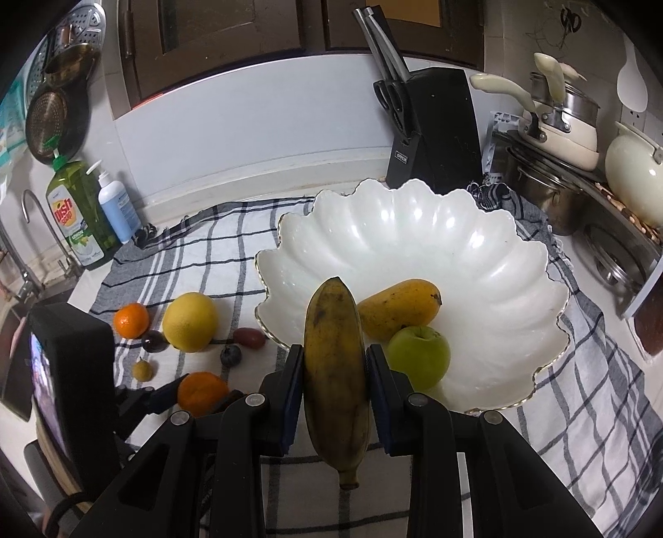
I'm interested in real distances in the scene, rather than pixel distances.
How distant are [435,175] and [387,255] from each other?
18.1 cm

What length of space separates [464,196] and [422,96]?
0.501ft

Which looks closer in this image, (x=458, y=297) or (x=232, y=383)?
(x=232, y=383)

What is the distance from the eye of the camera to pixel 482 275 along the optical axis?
0.844ft

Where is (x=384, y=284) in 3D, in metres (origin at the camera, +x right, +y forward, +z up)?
(0.053, 0.271, 0.001)

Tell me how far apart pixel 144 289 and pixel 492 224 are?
0.472 metres

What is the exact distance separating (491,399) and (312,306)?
0.419 feet

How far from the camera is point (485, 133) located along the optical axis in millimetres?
367

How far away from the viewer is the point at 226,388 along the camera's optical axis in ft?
0.584

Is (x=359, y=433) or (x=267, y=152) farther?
(x=267, y=152)

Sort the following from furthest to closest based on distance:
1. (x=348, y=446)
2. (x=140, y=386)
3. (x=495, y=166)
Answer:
(x=495, y=166) > (x=140, y=386) > (x=348, y=446)

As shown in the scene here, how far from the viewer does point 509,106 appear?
32.5 cm

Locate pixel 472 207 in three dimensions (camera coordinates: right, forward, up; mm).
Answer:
(167, 269, 95)

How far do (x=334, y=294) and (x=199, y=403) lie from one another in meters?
0.138

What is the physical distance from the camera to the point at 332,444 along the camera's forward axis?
8.9 cm

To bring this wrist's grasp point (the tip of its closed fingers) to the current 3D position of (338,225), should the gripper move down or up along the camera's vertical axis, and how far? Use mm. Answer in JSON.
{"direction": "up", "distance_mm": 106}

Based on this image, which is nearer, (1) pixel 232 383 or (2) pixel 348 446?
(2) pixel 348 446

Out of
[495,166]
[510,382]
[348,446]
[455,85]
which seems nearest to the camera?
[348,446]

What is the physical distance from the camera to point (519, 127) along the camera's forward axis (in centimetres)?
31.7

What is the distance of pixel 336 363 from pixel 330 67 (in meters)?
0.442

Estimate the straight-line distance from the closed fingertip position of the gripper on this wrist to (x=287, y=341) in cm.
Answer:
5.3

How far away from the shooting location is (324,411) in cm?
9.4

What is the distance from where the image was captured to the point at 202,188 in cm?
41.3

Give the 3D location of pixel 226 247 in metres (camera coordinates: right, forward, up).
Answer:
(-0.155, 0.343, 0.053)

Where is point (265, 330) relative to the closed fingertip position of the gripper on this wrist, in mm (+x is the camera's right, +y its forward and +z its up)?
(-47, 32, 6)

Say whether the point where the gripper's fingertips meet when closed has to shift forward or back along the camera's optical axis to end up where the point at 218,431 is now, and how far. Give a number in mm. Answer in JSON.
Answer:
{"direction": "back", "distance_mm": 64}

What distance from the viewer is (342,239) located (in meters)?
0.297
